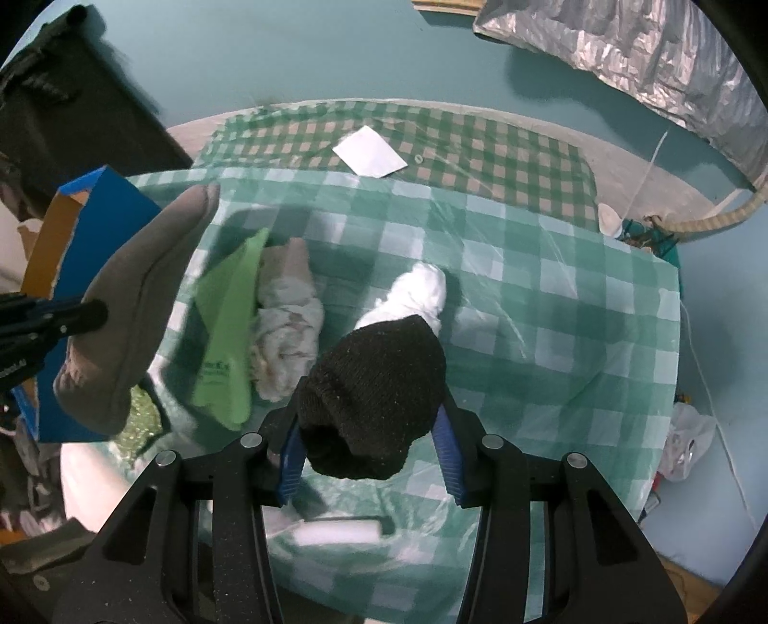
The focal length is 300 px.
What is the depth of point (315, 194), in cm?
26.0
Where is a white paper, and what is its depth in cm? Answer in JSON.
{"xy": [364, 150], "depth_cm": 65.9}
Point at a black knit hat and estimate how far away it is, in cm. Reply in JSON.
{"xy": [374, 393], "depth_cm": 9.0}
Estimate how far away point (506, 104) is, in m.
0.562
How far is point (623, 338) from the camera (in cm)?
18.5
